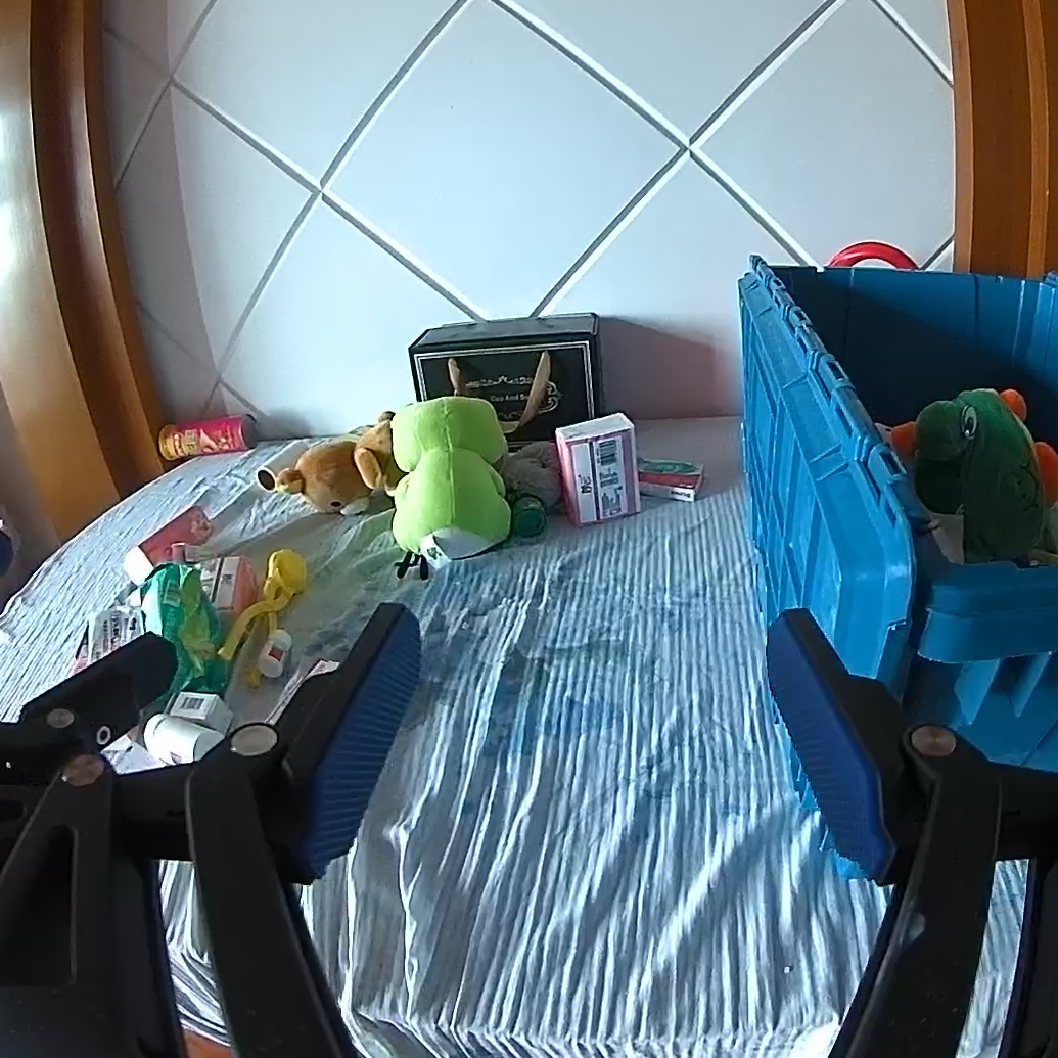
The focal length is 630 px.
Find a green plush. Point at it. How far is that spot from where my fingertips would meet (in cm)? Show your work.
Where the fingertips would meet: at (593, 626), depth: about 12.9 cm
Green plush: at (444, 441), depth: about 72.7 cm
Ahead = object depth - fingertip depth = 72.7 - 12.9 = 59.8 cm
Right of the fingertips: about -17.0 cm
Down from the fingertips: about -5.0 cm
Straight-line distance = sqrt(ahead^2 + right^2 + down^2) = sqrt(59.8^2 + (-17.0)^2 + (-5.0)^2) = 62.4 cm
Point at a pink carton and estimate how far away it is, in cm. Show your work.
Position in the image: (597, 450)
Edge pixels: (592, 419), (605, 520)
Span in the image = sqrt((605 - 592)^2 + (520 - 419)^2) = 102 px
Physical span: about 12.5 cm
Depth = focal length * physical span / span in the image = 630 * 12.5 / 102 = 77.2 cm
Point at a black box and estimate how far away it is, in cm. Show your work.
Position in the image: (495, 358)
Edge pixels: (415, 388), (600, 373)
Span in the image = sqrt((600 - 415)^2 + (388 - 373)^2) = 186 px
Physical span: about 28.0 cm
Depth = focal length * physical span / span in the image = 630 * 28.0 / 186 = 94.8 cm
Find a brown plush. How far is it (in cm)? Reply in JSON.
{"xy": [335, 473], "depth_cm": 77.8}
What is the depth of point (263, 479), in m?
0.907
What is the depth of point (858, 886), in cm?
32.2
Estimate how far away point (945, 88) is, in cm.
78.2
